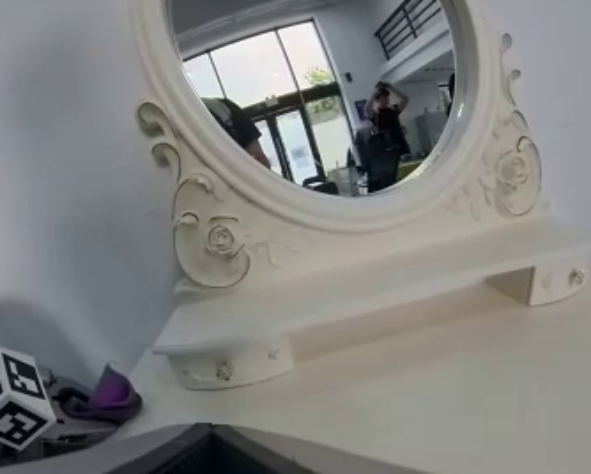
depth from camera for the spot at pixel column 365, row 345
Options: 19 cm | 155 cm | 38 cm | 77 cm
38 cm
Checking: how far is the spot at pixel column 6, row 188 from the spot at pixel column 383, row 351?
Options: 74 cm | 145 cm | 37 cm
74 cm
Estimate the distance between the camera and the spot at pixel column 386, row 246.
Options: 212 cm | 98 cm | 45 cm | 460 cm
45 cm
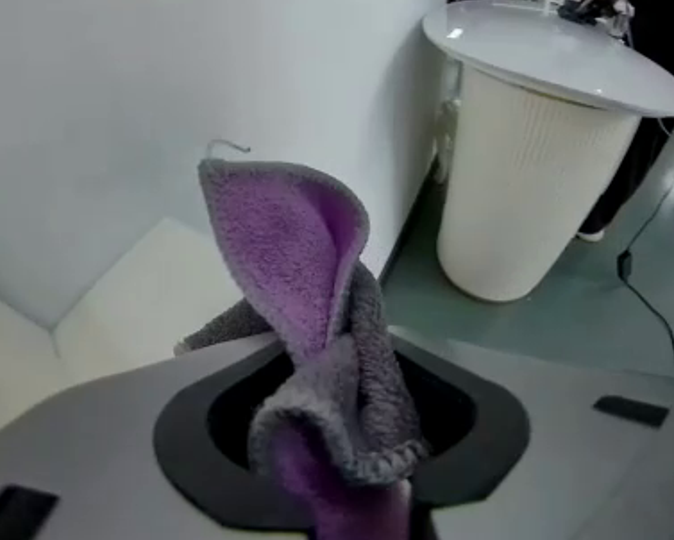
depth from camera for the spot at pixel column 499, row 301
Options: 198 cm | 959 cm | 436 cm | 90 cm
90 cm
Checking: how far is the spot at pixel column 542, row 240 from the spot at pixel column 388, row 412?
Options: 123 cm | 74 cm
74 cm
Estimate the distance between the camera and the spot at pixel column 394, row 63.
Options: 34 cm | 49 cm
49 cm
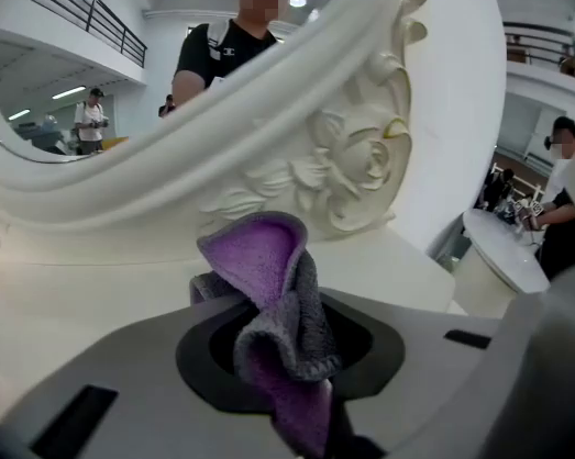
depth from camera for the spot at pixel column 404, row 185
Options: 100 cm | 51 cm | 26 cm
26 cm
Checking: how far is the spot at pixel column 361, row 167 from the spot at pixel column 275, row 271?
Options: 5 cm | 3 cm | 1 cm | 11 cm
11 cm
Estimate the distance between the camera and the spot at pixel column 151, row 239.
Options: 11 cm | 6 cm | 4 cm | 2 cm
11 cm
